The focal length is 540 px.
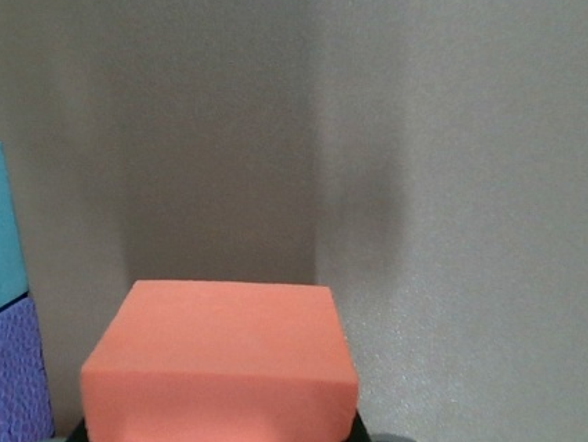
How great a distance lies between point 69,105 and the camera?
190 millimetres

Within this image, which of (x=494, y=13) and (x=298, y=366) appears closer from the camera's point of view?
(x=298, y=366)

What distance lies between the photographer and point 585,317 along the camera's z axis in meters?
0.195

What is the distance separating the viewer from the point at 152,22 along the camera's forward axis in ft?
0.604

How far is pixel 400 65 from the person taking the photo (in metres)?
0.183

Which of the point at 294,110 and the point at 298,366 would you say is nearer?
the point at 298,366

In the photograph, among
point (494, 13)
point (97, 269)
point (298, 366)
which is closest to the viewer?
point (298, 366)

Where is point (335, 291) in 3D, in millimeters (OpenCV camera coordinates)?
(15, 26, 198)

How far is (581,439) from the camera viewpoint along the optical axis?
0.202 metres

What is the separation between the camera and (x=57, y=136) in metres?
0.193

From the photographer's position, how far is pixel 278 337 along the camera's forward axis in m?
0.134

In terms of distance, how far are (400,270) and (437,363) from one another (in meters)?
0.038

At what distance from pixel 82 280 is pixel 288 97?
10.4 centimetres

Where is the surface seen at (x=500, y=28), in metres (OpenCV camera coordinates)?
(0.068, -0.064, 0.179)

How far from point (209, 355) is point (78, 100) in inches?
4.61

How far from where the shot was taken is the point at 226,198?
0.635 ft

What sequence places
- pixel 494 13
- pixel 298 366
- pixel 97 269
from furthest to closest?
1. pixel 97 269
2. pixel 494 13
3. pixel 298 366

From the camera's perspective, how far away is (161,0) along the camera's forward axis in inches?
7.19

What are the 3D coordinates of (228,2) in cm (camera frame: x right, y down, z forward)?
(-2.3, -7.6, 18.2)

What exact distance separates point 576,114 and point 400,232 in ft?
0.229

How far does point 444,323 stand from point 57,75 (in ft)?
0.548

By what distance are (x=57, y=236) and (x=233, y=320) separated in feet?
0.318
